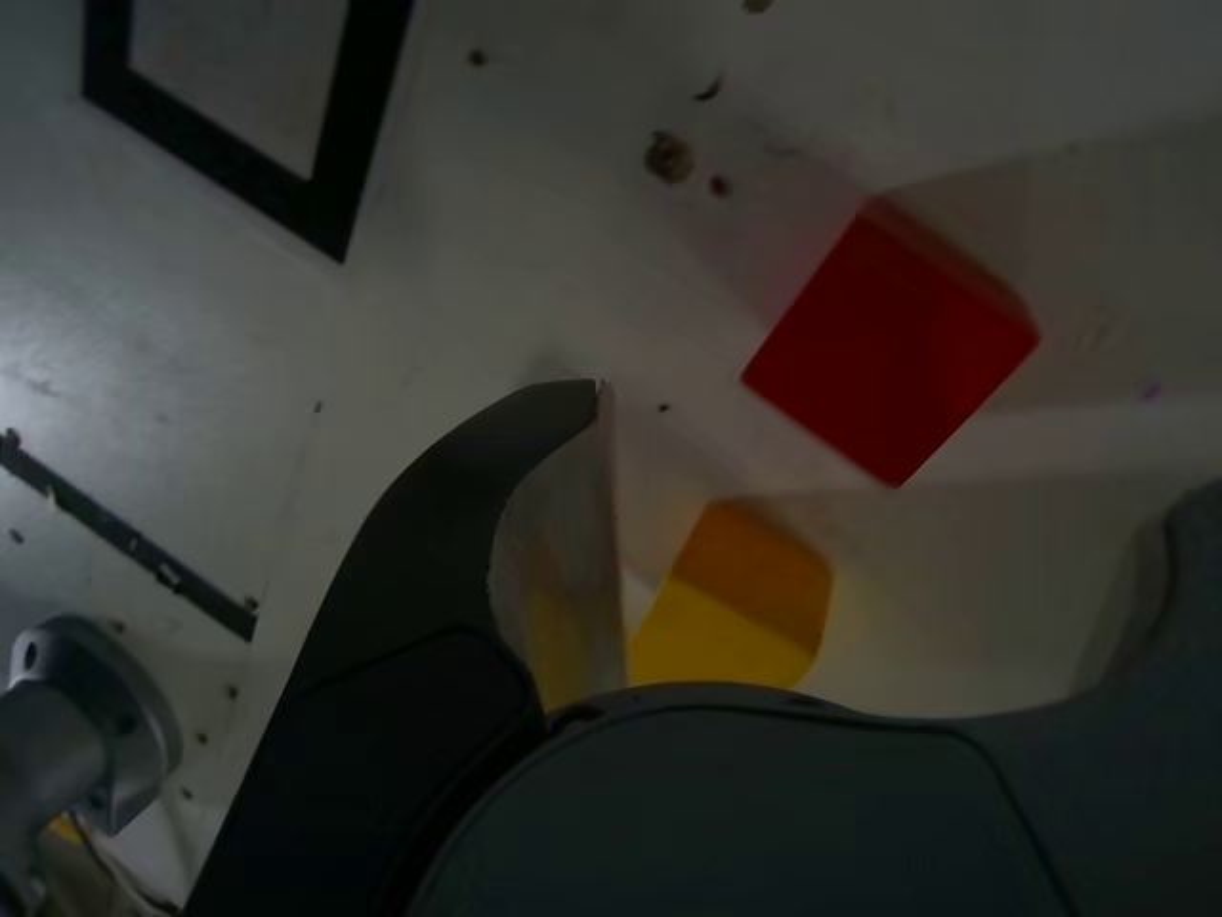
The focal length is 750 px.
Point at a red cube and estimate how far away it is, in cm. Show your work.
Position in the image: (890, 344)
Edge pixels: (807, 285), (977, 408)
Apparent size = √((977 - 807)² + (408 - 285)²) = 210 px
Real size ≈ 3.9 cm
Depth = focal length × real size / apparent size = 750 × 3.9 / 210 = 13.9 cm
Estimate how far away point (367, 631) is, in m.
0.074
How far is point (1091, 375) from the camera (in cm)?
16.3
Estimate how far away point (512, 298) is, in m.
0.209
